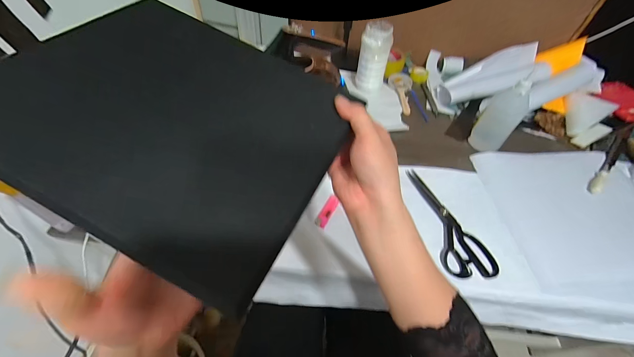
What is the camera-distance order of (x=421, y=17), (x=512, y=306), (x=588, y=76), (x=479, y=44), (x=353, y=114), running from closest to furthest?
1. (x=353, y=114)
2. (x=512, y=306)
3. (x=588, y=76)
4. (x=479, y=44)
5. (x=421, y=17)

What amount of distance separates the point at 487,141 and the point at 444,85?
8.77 inches

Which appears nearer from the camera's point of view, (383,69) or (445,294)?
(445,294)

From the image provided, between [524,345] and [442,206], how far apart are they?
0.92m

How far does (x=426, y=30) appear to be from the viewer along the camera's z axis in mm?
1124

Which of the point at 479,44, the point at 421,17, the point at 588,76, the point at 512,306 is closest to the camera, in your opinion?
the point at 512,306

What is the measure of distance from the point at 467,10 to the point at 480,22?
6.8 cm

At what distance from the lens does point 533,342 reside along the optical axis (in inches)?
39.65

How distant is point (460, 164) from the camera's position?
0.65 metres

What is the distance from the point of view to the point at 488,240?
538mm

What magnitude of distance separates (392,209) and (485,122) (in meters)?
0.52

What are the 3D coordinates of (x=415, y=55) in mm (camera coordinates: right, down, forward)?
(428, -532, 1191)

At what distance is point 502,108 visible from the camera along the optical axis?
59.9 centimetres

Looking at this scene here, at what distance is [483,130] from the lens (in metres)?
0.65

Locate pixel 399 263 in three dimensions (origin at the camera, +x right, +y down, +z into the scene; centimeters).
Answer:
(8.1, 8.4, 27.1)

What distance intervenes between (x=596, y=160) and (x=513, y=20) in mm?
540

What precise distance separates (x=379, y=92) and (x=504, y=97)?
31.6 centimetres

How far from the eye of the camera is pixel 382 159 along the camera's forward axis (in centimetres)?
25.8

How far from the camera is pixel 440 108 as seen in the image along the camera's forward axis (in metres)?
0.76

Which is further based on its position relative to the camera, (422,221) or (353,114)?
(422,221)

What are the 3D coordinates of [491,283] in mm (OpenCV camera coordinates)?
(301, 182, 475)

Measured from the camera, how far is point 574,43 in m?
0.77

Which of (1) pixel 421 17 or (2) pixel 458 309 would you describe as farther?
(1) pixel 421 17
